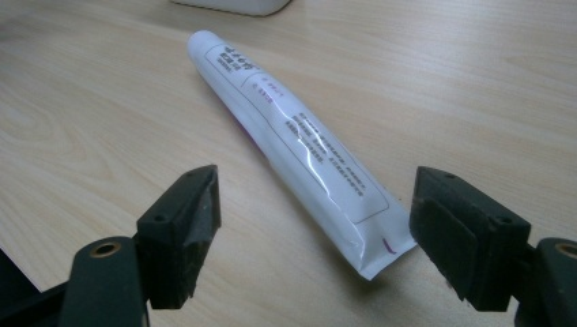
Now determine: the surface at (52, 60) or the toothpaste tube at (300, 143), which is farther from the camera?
the surface at (52, 60)

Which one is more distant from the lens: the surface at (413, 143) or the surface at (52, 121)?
the surface at (52, 121)

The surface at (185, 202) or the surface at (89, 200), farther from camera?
the surface at (89, 200)

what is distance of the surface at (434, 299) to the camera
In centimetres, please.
roughly 11.9 centimetres

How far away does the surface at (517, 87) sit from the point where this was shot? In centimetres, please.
roughly 17.4 centimetres

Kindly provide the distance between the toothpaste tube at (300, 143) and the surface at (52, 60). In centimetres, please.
roughly 28.5 centimetres

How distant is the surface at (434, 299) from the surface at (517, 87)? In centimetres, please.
roughly 13.8 centimetres

